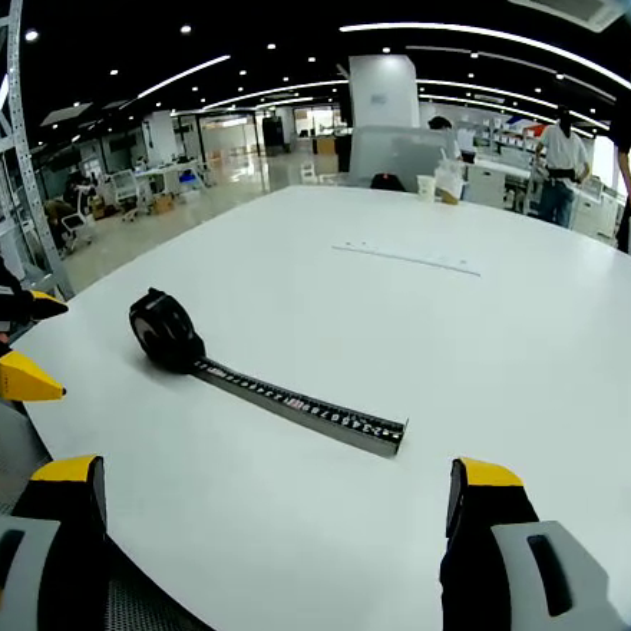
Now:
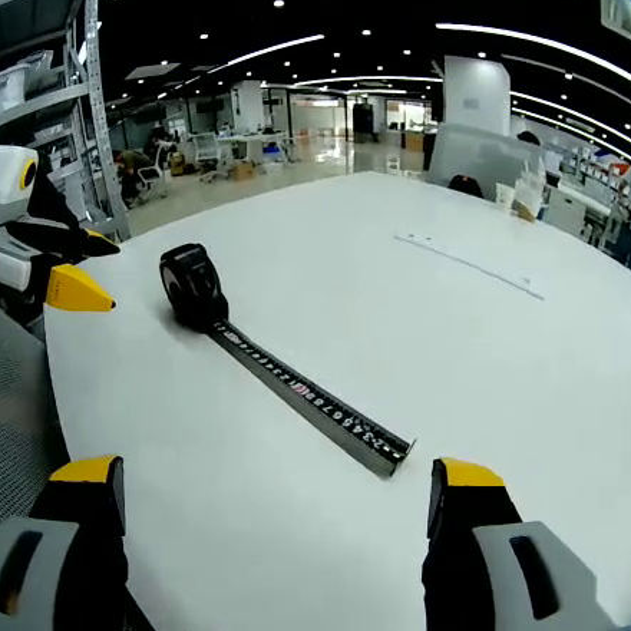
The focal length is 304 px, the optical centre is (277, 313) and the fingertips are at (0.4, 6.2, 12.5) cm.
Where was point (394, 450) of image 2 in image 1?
[393, 432]
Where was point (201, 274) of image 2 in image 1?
[176, 319]
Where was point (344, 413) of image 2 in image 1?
[340, 414]
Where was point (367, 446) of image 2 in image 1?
[369, 435]
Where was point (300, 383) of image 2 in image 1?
[293, 399]
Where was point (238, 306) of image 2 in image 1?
[214, 341]
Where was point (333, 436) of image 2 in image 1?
[335, 435]
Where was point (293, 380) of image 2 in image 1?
[286, 398]
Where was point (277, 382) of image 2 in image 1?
[272, 402]
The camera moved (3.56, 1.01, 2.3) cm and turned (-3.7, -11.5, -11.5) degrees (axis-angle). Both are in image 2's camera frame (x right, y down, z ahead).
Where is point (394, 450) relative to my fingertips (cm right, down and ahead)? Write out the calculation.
Same point in image 1: (393, 432)
Lens distortion: too large to triangulate
Depth ≈ 18.3 cm
Right of the camera ≈ 8.1 cm
Down from the camera ≈ 9.4 cm
Offset = (right, down, depth) - fingertips = (8.1, 9.4, 18.3) - (0.4, 6.2, 12.5) = (7.7, 3.2, 5.8) cm
Is that point where the fingertips would close? no
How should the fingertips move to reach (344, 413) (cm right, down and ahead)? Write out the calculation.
Same point in image 1: (340, 414)
Lens distortion: small
With the camera's turn undone = (340, 414) rotated by (3.7, 11.5, 11.5) degrees = (384, 415)
Disparity in x = 384 - 344 = 40 px
Pixels from centre = 384 - 277 = 107 px
Depth = (focal length · move right - pixels from centre · move ahead) / disparity = (304 · 3.56 - 107 · 2.3) / 40 = (1082.24 - 246.1) / 40 = 836.14 / 40 = 20.9 cm
Right of the camera ≈ 4.9 cm
Down from the camera ≈ 7.3 cm
Offset = (right, down, depth) - fingertips = (4.9, 7.3, 20.9) - (0.4, 6.2, 12.5) = (4.5, 1.1, 8.4) cm
Is that point where the fingertips would close? no
